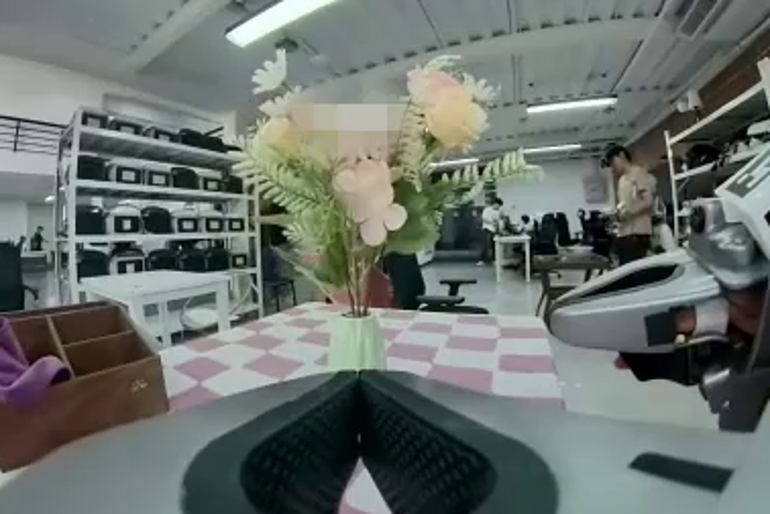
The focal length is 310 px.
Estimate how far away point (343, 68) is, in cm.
335.8
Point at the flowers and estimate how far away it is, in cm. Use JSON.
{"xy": [355, 162], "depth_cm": 18.5}
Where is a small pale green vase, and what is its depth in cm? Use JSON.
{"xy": [355, 341], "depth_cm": 25.4}
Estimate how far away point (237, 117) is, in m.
3.782
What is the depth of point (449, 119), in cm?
17.3
